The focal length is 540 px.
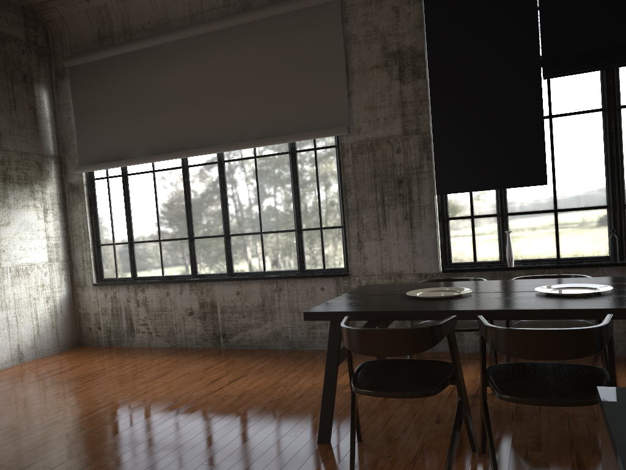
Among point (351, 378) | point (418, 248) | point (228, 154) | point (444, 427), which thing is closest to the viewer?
point (351, 378)

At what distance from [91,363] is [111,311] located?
1200mm

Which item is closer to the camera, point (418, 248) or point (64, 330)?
point (418, 248)

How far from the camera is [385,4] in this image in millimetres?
6479

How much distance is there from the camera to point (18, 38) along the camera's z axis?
8.00 meters

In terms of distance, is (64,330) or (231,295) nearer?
(231,295)

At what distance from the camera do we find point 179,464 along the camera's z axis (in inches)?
154

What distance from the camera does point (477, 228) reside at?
6.36 metres

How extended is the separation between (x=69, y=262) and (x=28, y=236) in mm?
828

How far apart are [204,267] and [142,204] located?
1426mm

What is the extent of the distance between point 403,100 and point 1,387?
233 inches

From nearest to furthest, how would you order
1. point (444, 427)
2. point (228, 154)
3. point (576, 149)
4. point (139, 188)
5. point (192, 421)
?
1. point (444, 427)
2. point (192, 421)
3. point (576, 149)
4. point (228, 154)
5. point (139, 188)

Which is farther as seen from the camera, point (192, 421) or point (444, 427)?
point (192, 421)

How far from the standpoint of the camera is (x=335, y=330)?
4095mm

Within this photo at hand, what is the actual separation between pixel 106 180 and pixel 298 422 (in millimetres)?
5576

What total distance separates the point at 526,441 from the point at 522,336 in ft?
4.24

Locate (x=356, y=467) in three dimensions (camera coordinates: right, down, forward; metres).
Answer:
(0.29, 1.44, 3.65)

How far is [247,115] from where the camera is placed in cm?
725

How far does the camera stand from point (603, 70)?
574 centimetres

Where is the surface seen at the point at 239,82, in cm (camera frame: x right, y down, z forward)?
(-98, -228, 726)

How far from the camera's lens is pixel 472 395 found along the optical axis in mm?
4915

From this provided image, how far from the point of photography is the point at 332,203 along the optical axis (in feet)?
23.1

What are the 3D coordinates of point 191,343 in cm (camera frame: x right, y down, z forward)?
(-179, 133, 793)
